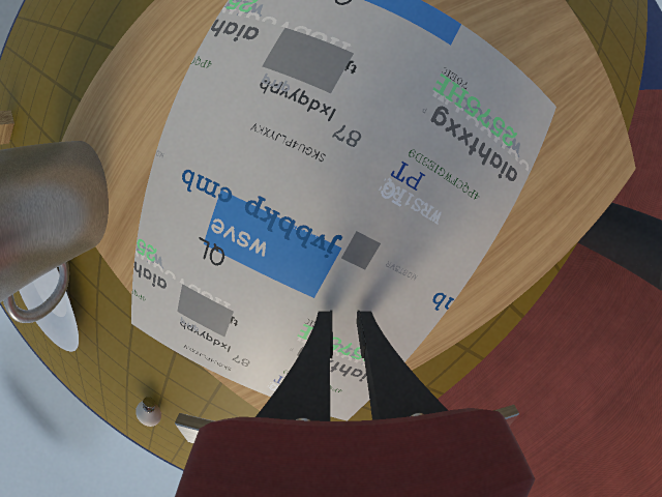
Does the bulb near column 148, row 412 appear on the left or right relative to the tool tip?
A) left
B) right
A

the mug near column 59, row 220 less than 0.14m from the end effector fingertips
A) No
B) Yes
A

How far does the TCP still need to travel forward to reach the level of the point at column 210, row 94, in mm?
8mm

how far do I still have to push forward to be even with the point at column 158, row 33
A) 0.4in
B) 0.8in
A

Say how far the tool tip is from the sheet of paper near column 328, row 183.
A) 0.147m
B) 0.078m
B

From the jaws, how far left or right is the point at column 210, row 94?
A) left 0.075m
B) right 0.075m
A

